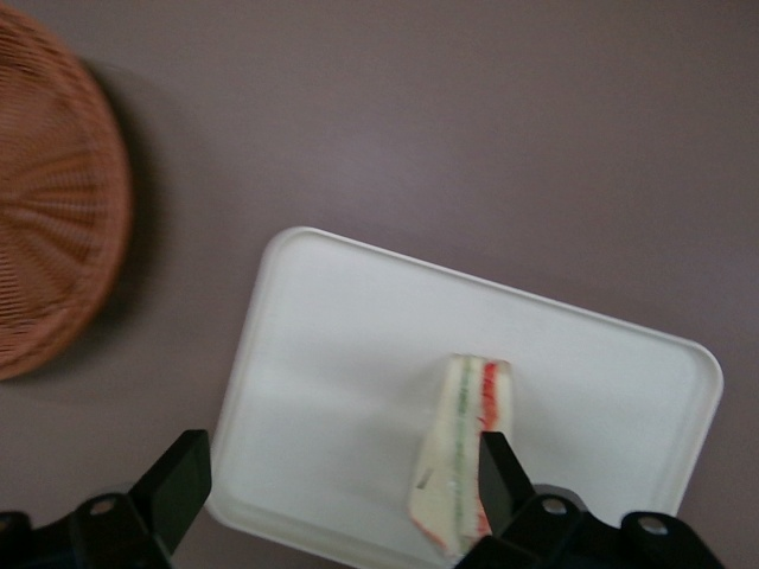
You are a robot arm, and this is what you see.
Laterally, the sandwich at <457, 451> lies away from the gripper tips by 6.6 centimeters right.
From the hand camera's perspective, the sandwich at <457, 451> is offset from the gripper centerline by 8.8 centimeters down.
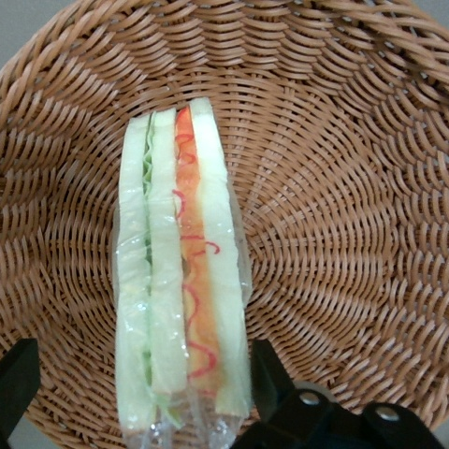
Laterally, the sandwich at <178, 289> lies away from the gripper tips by 1.3 centimeters right.
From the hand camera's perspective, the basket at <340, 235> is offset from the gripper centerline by 3.9 centimeters up.
